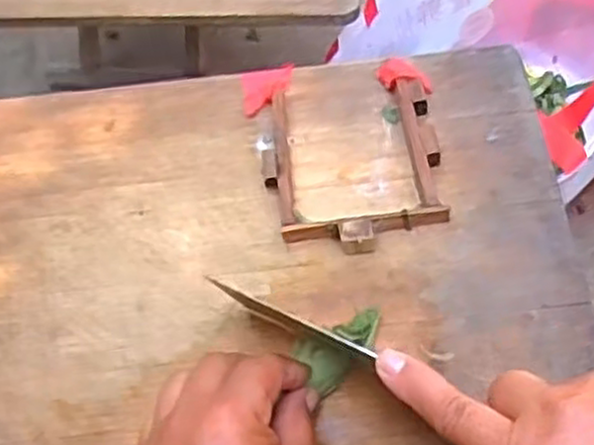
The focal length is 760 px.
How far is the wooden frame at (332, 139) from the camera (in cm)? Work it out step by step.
Endpoints: (242, 111), (431, 84)
Actual size ≈ 13.2 cm
Size in the image = √((431 − 242)² + (111 − 84)²) = 191 px
Depth = focal length × actual size ÷ size in the image = 760 × 13.2 ÷ 191 = 52.5 cm
